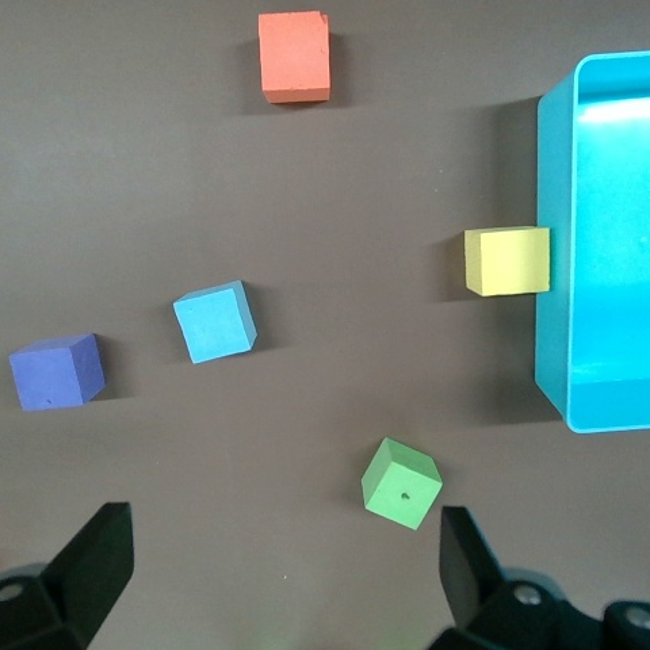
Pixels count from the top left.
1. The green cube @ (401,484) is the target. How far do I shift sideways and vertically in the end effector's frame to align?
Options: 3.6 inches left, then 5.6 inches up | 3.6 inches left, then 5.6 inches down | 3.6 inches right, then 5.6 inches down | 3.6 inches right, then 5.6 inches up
3.6 inches right, then 5.6 inches down
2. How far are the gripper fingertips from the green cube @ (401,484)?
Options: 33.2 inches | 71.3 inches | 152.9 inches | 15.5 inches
15.5 inches
